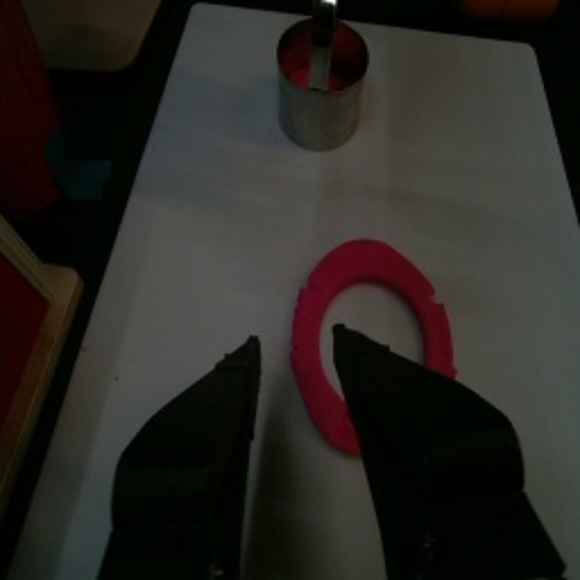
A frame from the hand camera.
Report the depth value at the white cutting board @ column 205, row 205.
22.1 cm
depth from camera for pixel column 535, row 112
25.5 cm
depth from camera for pixel column 261, row 78
26.4 cm
how about pixel column 263, row 143, is it farther than 50 cm from the camera
no
Estimate the distance from the camera to pixel column 277, row 350.
18.6 cm
How far is the white cutting board @ column 205, row 205 located from pixel column 241, row 103?
7.2 cm
From the camera, how far is pixel column 560, row 266?
20.7 cm
